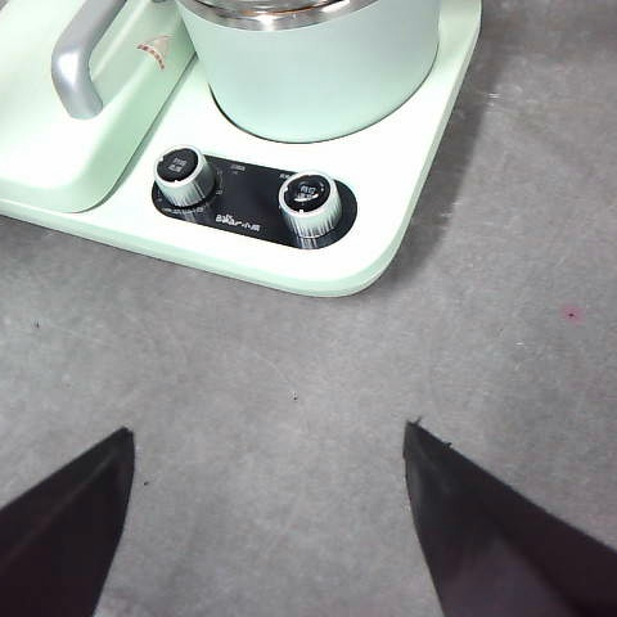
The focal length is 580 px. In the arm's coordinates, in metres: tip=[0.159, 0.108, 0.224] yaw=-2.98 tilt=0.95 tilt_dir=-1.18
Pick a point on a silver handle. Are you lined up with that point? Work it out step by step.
Silver handle: pixel (75, 89)
Going straight down, the gripper lands at: (386, 568)
Error right in the picture ≈ -0.147 m
Error up in the picture ≈ 0.256 m
Picture right, in the arm's axes = (cos(yaw), sin(yaw)) = (cos(-2.98), sin(-2.98)) = (-0.987, -0.161)
Picture up, in the arm's axes = (-sin(yaw), cos(yaw)) = (0.161, -0.987)
Move = error right × picture right + error up × picture up = -0.147 × (-0.987, -0.161) + 0.256 × (0.161, -0.987) = (0.186, -0.229) m
Target = tip + move = (0.159, 0.108) + (0.186, -0.229) = (0.345, -0.121) m
Length of the move = √(0.186² + (-0.229)²) = 0.295 m
Lined up (within 0.02 m)? 0.295 ≥ 0.02, so no
